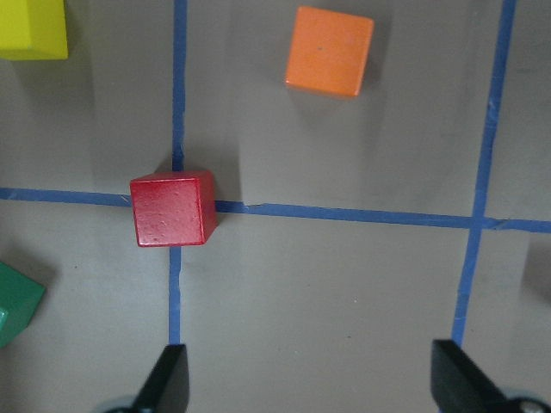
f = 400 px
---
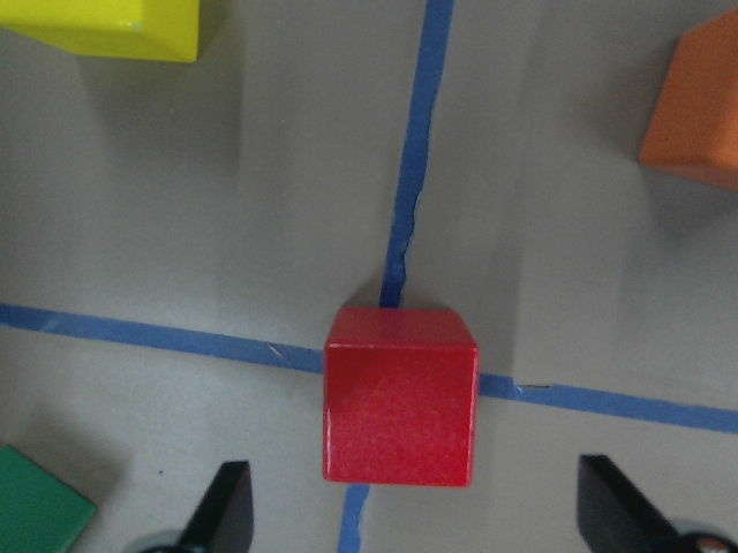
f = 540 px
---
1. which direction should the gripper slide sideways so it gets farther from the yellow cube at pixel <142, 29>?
Right.
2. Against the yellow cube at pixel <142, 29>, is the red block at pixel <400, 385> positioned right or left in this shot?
Right.
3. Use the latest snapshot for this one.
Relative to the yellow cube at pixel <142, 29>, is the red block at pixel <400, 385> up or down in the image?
Down.
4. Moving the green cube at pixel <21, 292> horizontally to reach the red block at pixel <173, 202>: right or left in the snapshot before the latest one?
Right.
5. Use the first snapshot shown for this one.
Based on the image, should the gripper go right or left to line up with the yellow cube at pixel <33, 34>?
Left.
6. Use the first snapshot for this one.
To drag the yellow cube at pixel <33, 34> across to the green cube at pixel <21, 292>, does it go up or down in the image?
Down.
